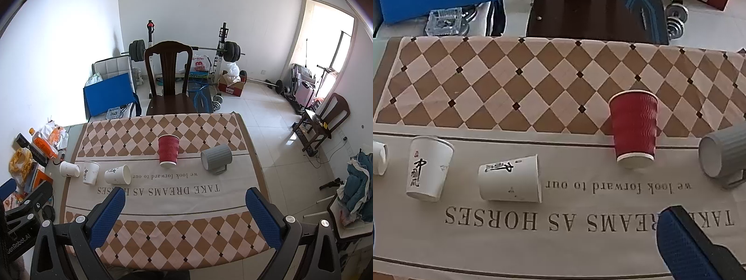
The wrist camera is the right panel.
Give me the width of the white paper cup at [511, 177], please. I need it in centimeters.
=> roughly 6.1cm
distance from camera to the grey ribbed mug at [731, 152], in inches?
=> It's roughly 19.0in from the lens.
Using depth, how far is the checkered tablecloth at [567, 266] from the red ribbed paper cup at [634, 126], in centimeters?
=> I get 24.2cm.
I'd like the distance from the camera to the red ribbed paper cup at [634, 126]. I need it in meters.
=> Roughly 0.531m from the viewpoint.
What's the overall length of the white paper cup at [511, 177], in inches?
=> It measures roughly 3.6in.
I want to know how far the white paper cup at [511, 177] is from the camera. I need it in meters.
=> It's about 0.492m away.
